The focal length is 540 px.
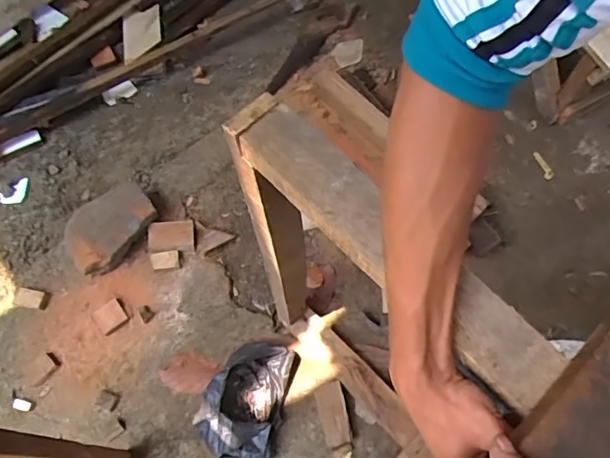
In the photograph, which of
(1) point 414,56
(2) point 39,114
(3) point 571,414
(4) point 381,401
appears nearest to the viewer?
(1) point 414,56

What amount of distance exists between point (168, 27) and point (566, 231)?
1121mm

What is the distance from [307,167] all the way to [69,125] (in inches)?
37.95

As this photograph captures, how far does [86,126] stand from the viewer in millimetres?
1258

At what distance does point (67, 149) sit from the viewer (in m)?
1.247

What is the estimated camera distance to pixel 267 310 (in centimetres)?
113.5

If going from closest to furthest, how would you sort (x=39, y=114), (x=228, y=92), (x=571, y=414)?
(x=571, y=414) → (x=39, y=114) → (x=228, y=92)

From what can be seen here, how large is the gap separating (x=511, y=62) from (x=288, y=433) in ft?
2.972

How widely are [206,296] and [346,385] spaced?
0.346 meters

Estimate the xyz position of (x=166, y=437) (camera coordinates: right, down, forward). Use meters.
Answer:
(-0.268, 0.404, 1.038)

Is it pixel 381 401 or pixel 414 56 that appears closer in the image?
pixel 414 56

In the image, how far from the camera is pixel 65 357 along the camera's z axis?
1.075 meters

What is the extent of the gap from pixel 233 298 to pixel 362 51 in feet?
2.387

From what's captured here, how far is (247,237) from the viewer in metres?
1.219

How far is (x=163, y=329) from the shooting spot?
111.3cm

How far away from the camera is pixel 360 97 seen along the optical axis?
4.088 feet

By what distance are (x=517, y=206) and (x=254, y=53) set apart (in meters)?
0.748

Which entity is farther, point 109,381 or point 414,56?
point 109,381

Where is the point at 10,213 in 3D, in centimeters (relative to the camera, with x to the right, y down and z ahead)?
(-65.4, -3.5, 119.5)

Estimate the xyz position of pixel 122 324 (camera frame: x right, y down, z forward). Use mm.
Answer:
(-368, 194, 1086)

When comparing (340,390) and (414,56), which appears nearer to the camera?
(414,56)

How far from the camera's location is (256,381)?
1.047m

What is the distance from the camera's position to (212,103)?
4.349ft
